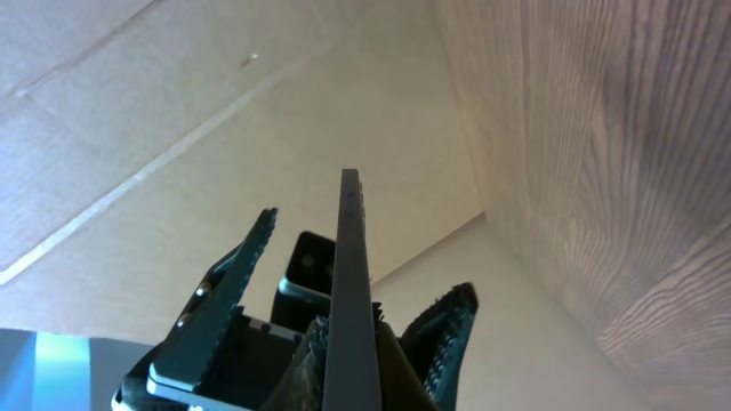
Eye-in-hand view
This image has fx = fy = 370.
Tell me how far into the scene the point at <129, 212> sits, measured from the camera.
a: 0.484 m b: 0.236 m
a
Estimate how far from the lens the point at <717, 280> is.
a: 0.220 m b: 0.151 m c: 0.321 m
c
Tell me if the point at <452, 180> is farther away than the point at <422, 252>.
a: No b: Yes
a
